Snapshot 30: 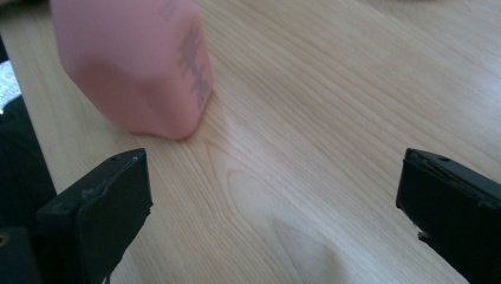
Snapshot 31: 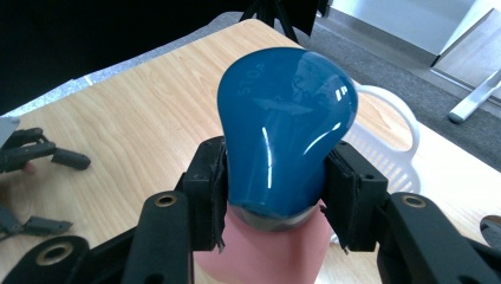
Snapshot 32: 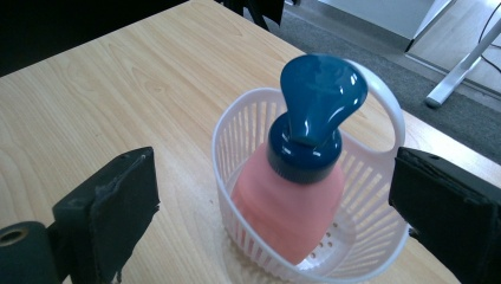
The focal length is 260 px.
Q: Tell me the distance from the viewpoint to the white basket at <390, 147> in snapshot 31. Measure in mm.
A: 245mm
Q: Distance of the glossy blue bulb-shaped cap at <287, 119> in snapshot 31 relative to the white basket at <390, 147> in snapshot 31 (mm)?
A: 212mm
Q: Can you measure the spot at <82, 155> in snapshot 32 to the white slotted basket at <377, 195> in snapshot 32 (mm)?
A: 287mm
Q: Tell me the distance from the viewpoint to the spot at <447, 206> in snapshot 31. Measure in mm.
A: 310mm
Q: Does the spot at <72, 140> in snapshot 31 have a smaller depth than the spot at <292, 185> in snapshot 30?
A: no
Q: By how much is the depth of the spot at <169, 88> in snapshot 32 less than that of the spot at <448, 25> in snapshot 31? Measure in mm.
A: 927mm
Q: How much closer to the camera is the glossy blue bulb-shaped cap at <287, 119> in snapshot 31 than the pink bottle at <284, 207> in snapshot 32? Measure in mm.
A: 69mm
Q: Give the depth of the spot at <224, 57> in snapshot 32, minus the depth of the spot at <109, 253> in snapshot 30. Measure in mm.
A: 309mm
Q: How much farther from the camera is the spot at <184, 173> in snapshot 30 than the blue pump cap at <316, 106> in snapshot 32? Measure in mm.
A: 85mm
